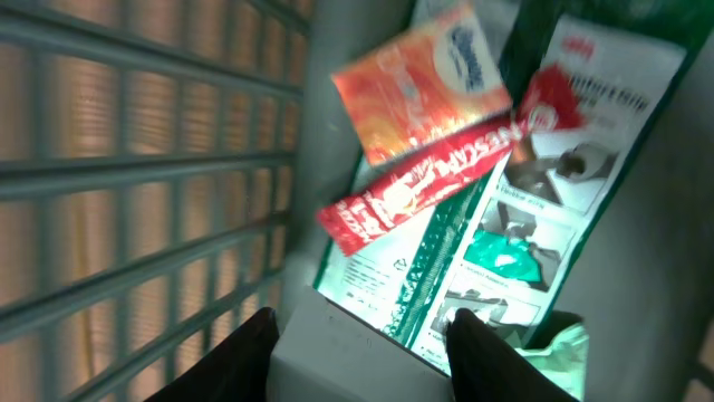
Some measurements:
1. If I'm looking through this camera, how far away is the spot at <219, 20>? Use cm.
14 cm
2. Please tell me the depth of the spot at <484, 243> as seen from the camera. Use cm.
20 cm
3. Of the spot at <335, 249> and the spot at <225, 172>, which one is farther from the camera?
the spot at <335, 249>
